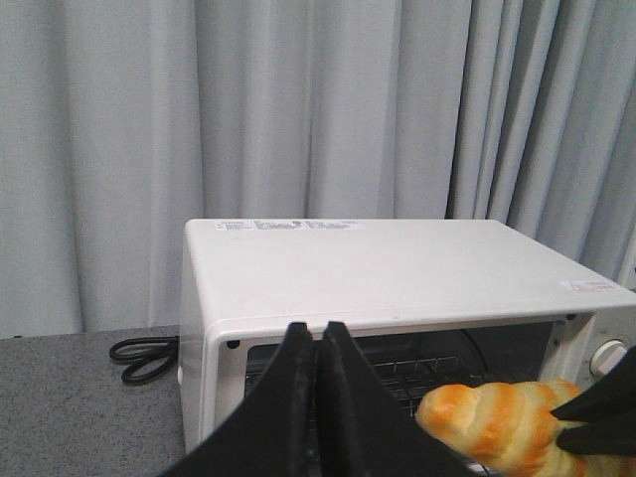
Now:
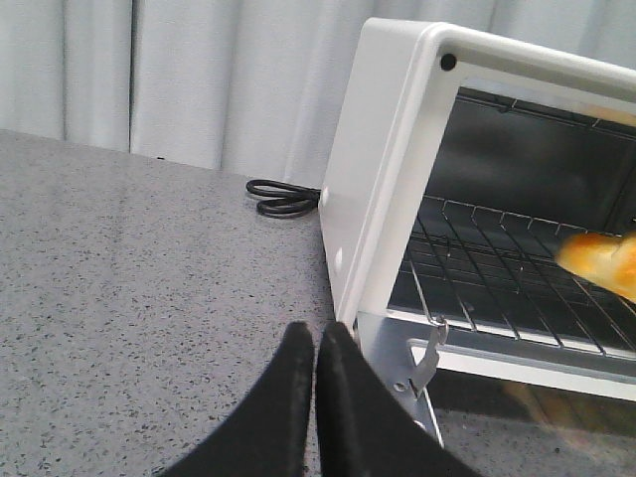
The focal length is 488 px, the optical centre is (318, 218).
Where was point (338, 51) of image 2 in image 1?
[177, 208]
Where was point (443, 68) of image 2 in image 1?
[231, 347]
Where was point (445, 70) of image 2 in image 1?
[233, 348]
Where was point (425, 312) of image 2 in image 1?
out of view
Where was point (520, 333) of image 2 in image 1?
out of view
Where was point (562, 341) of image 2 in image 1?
out of view
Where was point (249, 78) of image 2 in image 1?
[96, 243]
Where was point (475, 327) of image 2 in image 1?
out of view
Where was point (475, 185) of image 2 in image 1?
hidden
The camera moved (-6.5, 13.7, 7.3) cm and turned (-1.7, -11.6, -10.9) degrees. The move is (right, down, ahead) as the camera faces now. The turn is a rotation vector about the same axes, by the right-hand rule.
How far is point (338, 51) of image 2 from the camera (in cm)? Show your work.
In image 1: (177, 208)
Lens distortion: small
Without the rotation = (177, 208) rotated by (1.7, 11.6, 10.9) degrees = (284, 178)
Shift in y = 178 - 51 = 127 px
Pixels from centre = 178 - 218 = -40 px
Depth = (focal length × move down - pixels from centre × move ahead) / shift = (488 × 13.7 - (-40) × 7.3) / 127 = (6685.6 - (-292)) / 127 = 6977.6 / 127 = 54.9 cm
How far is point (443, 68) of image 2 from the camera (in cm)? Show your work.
In image 1: (231, 347)
Lens distortion: small
Without the rotation = (231, 347) rotated by (1.7, 11.6, 10.9) degrees = (310, 320)
Shift in y = 320 - 68 = 252 px
Pixels from centre = 320 - 218 = 102 px
Depth = (focal length × move down - pixels from centre × move ahead) / shift = (488 × 13.7 - 102 × 7.3) / 252 = (6685.6 - 744.6) / 252 = 5941 / 252 = 23.6 cm
